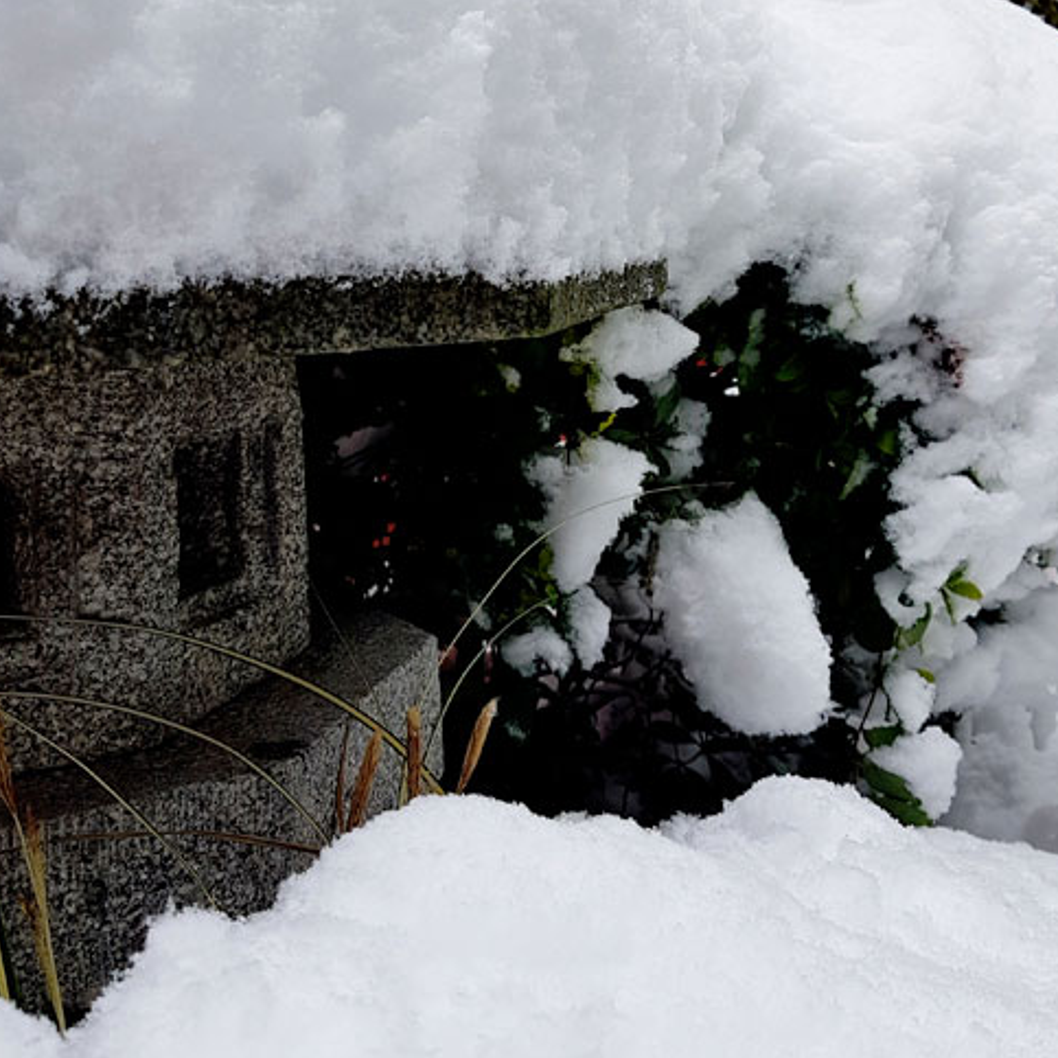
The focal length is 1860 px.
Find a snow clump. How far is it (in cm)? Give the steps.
Position in the image: (743, 621)
Endpoints: (702, 515), (789, 730)
Size in the image = sqrt((789 - 702)**2 + (730 - 515)**2) = 232 px
Physical size ~ 14.9 cm
Distance from the camera = focal length * physical size / size in the image = 1860 * 14.9 / 232 = 119.5 cm
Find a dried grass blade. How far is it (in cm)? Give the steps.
Position in the image: (42, 914)
Endpoints: (27, 809), (62, 1032)
Size in the image = sqrt((62 - 27)**2 + (1032 - 809)**2) = 226 px
Physical size ~ 9.3 cm
Distance from the camera = focal length * physical size / size in the image = 1860 * 9.3 / 226 = 76.5 cm
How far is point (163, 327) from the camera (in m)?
0.778
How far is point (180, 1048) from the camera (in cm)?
72.5
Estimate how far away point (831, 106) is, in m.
1.172
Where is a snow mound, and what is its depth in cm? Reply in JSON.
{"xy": [978, 253], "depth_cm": 121.0}
